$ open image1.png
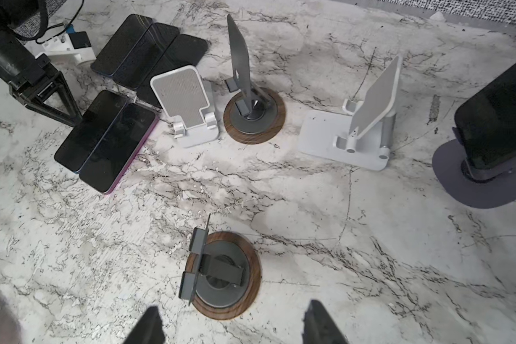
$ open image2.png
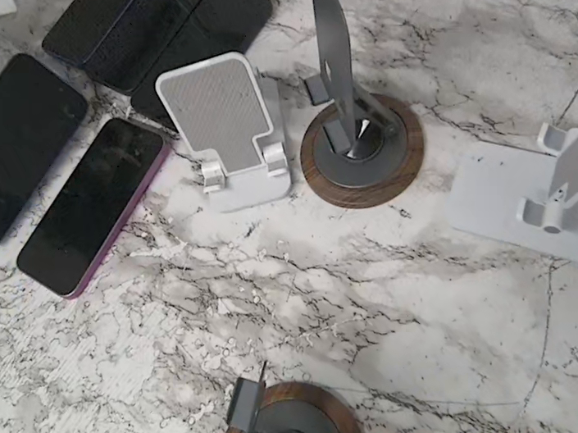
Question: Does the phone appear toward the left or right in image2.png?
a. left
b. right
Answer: a. left

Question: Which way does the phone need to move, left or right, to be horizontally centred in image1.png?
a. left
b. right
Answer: b. right

